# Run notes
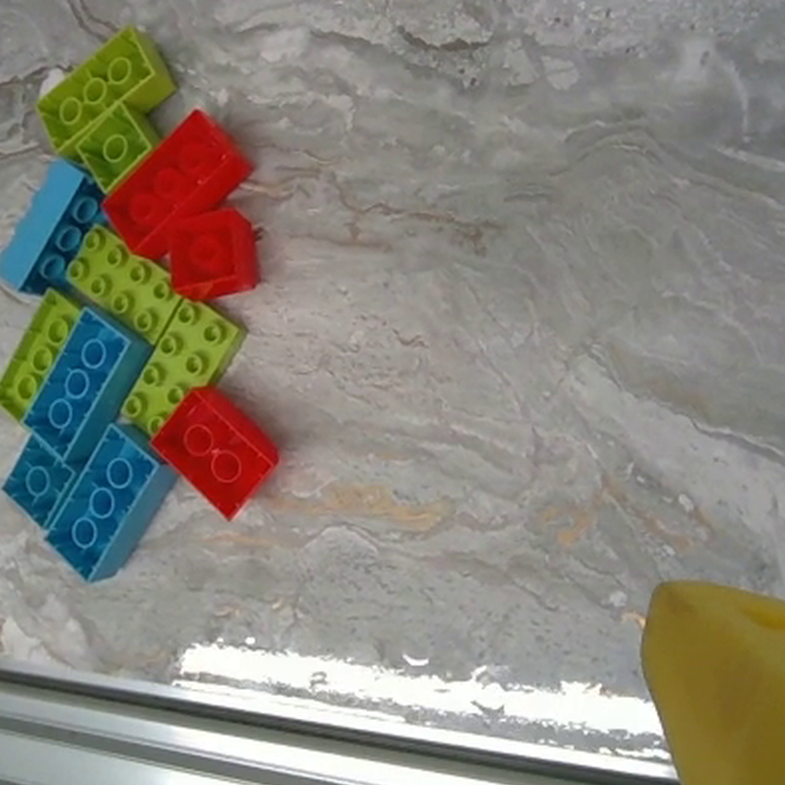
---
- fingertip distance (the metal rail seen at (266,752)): 267 millimetres
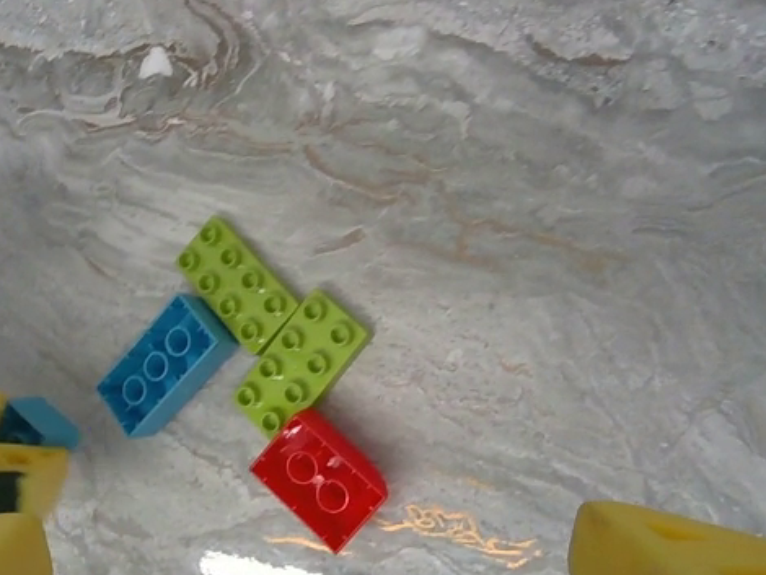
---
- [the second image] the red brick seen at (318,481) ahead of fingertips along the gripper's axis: 126 millimetres
